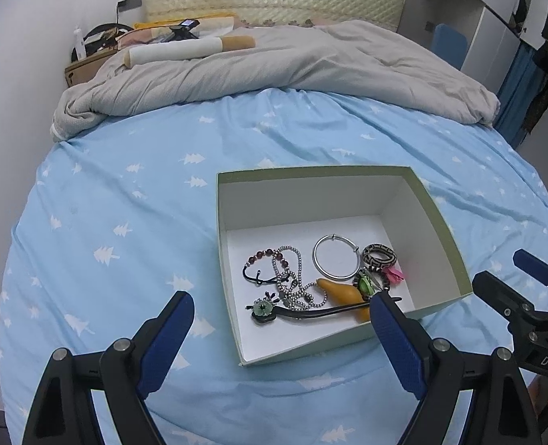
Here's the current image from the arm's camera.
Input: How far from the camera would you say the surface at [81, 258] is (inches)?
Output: around 11.1 inches
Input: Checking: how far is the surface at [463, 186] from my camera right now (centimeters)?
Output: around 44.0 centimeters
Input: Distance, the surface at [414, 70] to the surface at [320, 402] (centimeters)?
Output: around 109.9 centimeters
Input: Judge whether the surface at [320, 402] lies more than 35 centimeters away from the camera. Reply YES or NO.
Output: NO
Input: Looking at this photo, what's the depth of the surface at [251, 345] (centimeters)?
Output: around 25.2 centimeters
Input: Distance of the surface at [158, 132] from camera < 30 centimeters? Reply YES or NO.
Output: NO
